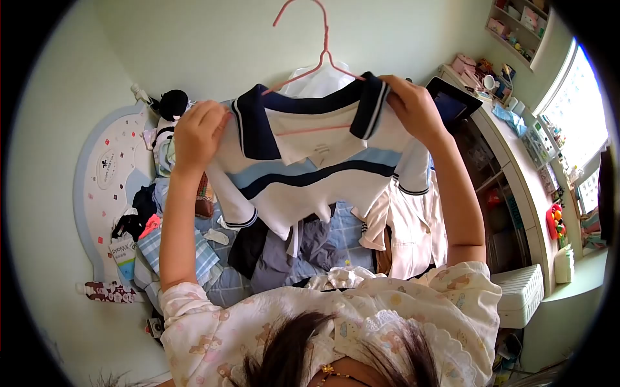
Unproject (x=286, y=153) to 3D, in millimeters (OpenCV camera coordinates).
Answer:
(-36, -65, 304)

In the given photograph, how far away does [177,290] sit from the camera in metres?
0.244

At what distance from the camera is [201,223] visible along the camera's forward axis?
1.082 meters

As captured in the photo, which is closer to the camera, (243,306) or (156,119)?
(243,306)

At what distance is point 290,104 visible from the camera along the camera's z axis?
0.316 m

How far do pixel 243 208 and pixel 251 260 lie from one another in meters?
0.570

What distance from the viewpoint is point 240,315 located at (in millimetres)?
254

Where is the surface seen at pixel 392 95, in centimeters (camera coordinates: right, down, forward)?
(12.1, -14.6, 24.8)

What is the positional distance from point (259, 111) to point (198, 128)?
0.087m

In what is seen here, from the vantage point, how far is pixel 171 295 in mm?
236

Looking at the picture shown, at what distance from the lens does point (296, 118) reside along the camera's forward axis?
29.1 centimetres

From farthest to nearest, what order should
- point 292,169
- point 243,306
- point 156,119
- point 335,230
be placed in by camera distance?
point 156,119, point 335,230, point 292,169, point 243,306

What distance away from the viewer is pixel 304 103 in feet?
1.058

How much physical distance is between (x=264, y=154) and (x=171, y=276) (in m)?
0.263

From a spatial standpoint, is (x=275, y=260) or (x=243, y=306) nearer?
(x=243, y=306)

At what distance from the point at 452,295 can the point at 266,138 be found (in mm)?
350

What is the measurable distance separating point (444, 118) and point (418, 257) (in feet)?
4.638

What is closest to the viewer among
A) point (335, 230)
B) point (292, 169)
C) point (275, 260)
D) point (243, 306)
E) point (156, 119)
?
point (243, 306)

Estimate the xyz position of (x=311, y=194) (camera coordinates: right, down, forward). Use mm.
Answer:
(6, -3, 1005)

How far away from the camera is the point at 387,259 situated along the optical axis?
89.5cm

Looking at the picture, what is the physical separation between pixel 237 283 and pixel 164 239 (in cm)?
76.4

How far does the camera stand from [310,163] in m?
0.392

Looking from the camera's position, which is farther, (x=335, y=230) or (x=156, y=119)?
(x=156, y=119)
